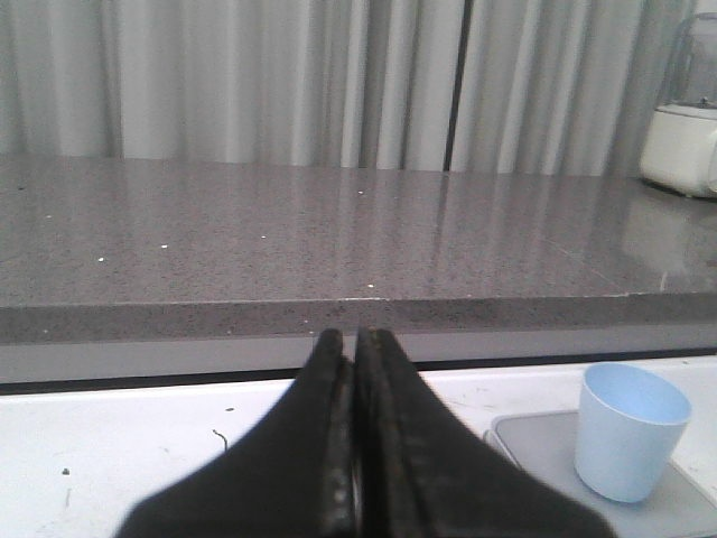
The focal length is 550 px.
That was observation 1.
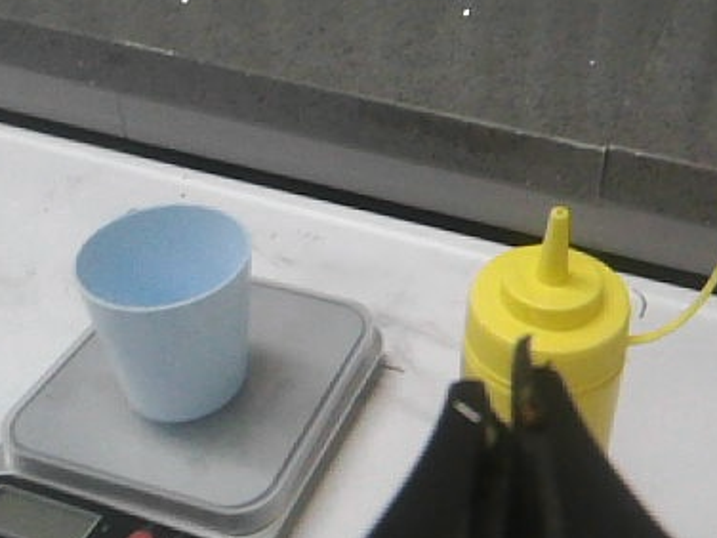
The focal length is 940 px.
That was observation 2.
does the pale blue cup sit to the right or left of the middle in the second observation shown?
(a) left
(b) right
a
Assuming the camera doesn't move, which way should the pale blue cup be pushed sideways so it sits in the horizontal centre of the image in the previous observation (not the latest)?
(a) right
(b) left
b
